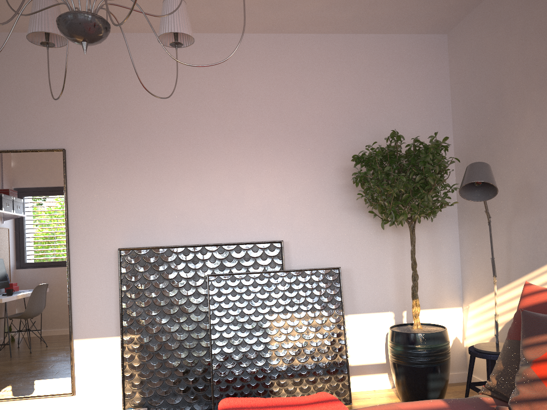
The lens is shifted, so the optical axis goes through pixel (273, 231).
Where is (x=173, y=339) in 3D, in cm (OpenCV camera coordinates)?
(-74, 81, 353)

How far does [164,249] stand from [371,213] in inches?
63.8

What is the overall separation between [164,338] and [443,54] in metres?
3.23

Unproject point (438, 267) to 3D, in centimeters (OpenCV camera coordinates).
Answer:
(137, 30, 392)

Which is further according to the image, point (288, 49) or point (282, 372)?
point (288, 49)

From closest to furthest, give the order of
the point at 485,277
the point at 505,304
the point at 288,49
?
the point at 505,304, the point at 485,277, the point at 288,49

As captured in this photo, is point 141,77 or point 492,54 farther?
point 141,77

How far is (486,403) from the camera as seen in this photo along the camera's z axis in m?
1.92

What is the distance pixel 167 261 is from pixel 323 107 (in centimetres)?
176

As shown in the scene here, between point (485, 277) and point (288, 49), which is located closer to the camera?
point (485, 277)

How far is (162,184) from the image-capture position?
368cm

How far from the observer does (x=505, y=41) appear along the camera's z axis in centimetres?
321

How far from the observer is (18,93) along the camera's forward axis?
11.7ft

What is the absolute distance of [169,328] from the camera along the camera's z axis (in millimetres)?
3535

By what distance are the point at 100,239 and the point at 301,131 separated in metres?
1.79

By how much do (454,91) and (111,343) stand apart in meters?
3.40

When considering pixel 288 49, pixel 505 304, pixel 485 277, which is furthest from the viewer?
pixel 288 49

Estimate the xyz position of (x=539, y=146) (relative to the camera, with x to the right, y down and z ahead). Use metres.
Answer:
(1.64, -0.53, 2.93)

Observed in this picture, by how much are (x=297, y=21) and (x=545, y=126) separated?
1919 millimetres

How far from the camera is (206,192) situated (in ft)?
12.2

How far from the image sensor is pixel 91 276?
359 cm

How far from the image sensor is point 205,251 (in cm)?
362

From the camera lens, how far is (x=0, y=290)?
3.50 metres
